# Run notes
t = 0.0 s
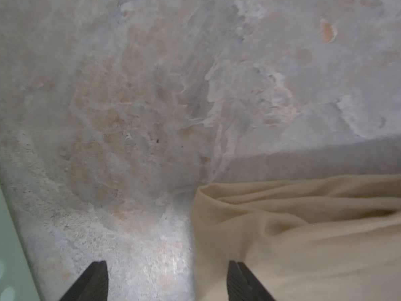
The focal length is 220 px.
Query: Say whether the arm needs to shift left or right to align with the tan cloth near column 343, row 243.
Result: right
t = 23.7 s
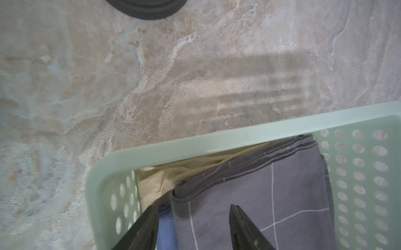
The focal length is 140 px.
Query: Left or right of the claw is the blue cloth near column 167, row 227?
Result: left
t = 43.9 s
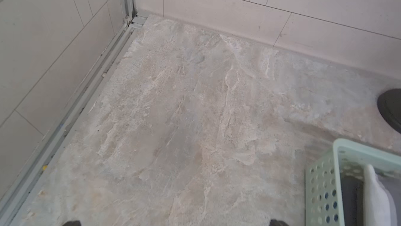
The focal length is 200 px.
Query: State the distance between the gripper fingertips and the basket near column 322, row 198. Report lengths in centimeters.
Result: 27.3 centimetres
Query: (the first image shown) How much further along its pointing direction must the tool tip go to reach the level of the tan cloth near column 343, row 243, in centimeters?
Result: 1.3 centimetres
